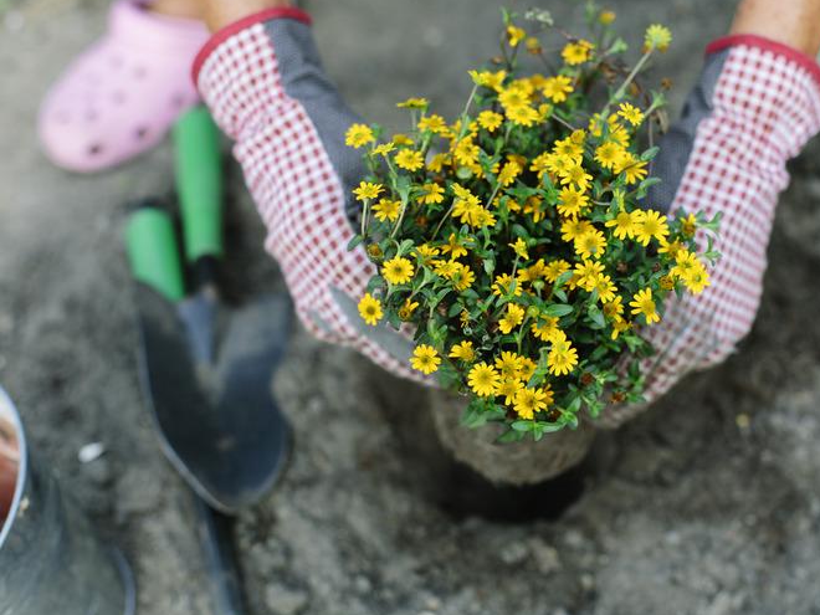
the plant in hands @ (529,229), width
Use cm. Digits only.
20.6
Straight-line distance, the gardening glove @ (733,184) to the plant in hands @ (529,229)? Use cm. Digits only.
11.8
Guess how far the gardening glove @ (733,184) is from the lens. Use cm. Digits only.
71.8
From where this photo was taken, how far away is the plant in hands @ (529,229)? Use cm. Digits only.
67.0
